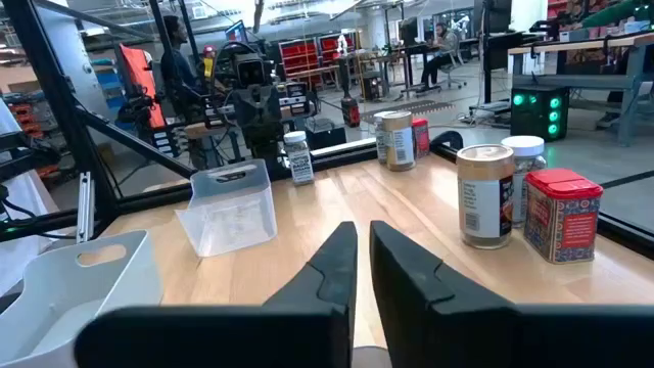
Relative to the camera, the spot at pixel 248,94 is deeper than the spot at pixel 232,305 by 15.9 centimetres.
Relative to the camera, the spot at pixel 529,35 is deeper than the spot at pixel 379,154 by 275.5 centimetres.
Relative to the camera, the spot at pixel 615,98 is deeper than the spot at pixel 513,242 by 293.1 centimetres.
